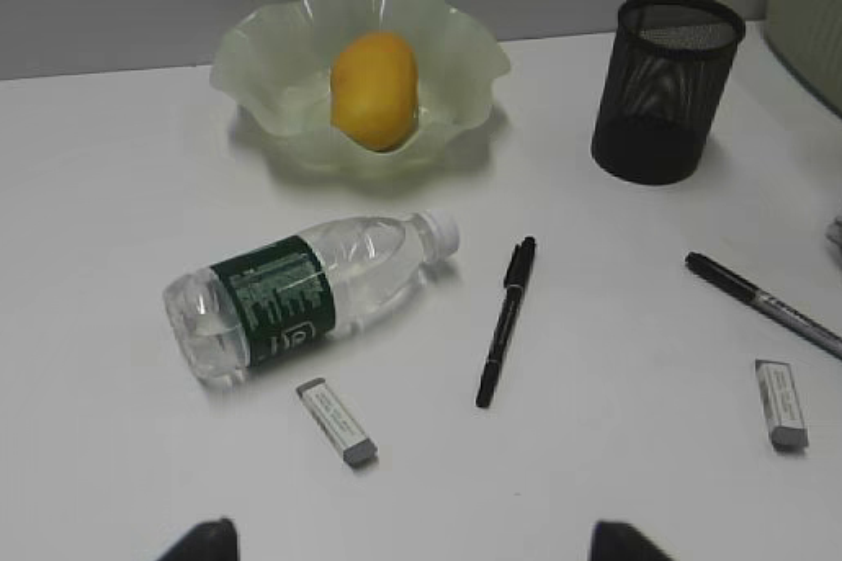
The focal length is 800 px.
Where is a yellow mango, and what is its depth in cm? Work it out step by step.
Pixel: (376, 69)
Opposite edges: (331, 90), (416, 90)
Size in pixels = 416 - 331 = 85 px
Real size ≈ 6.0 cm
Distance = focal length × real size / size in pixels = 800 × 6.0 / 85 = 56.5 cm
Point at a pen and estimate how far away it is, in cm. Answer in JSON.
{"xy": [743, 290], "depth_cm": 49.3}
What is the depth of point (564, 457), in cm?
41.8
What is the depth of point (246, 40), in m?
0.604
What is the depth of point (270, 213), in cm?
55.0
